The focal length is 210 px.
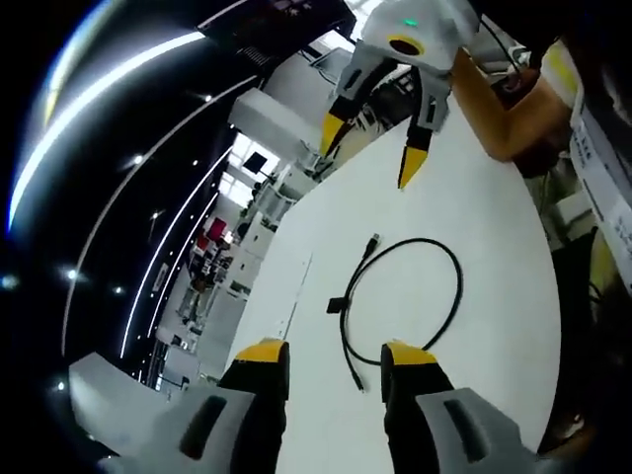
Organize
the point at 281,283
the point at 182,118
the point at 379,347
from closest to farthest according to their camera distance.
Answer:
1. the point at 379,347
2. the point at 281,283
3. the point at 182,118

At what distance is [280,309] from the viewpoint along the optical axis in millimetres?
682

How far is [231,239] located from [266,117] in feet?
8.396

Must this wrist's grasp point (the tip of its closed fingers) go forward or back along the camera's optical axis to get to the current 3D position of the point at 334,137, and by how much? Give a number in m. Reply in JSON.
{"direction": "forward", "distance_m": 0.100}

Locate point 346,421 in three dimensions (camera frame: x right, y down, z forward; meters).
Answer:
(0.024, 0.298, 0.258)

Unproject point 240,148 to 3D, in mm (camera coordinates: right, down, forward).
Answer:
(-2431, -2538, 4760)

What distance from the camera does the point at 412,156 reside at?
199 millimetres

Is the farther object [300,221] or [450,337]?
[300,221]

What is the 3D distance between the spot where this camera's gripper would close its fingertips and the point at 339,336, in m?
0.304

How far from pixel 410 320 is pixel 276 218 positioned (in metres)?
2.583

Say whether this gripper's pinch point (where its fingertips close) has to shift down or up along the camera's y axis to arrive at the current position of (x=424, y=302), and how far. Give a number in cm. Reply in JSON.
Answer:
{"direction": "down", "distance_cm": 3.8}

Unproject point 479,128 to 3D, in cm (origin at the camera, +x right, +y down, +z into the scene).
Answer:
(25.2, -19.7, 25.0)

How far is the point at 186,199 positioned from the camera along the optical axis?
4123 mm

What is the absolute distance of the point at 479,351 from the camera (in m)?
0.179

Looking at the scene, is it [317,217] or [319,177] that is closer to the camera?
[317,217]

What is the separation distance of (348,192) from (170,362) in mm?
2431

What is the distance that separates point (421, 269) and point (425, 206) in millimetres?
137

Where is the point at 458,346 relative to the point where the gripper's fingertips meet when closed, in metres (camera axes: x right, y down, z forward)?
(0.162, 0.078, 0.081)

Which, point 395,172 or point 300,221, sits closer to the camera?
point 395,172

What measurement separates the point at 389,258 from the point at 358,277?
8.5cm

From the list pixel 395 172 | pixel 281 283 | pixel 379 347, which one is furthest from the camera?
pixel 281 283

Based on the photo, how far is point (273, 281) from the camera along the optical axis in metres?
0.890

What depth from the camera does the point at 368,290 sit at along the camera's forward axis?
1.310ft

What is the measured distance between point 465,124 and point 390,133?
0.360 metres

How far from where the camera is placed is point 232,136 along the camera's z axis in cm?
461.4

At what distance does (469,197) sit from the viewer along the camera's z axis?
0.298 metres

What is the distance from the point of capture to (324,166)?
11.986 feet
